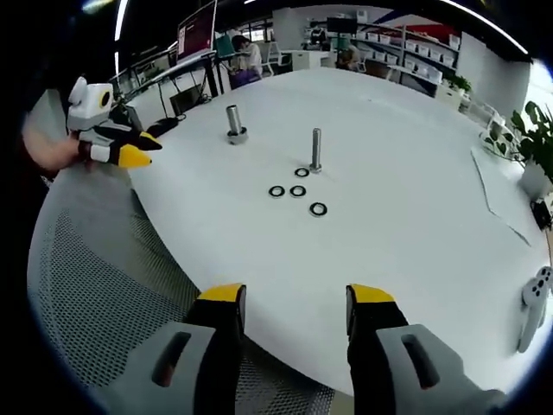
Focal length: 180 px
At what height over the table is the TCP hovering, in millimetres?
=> 26 millimetres
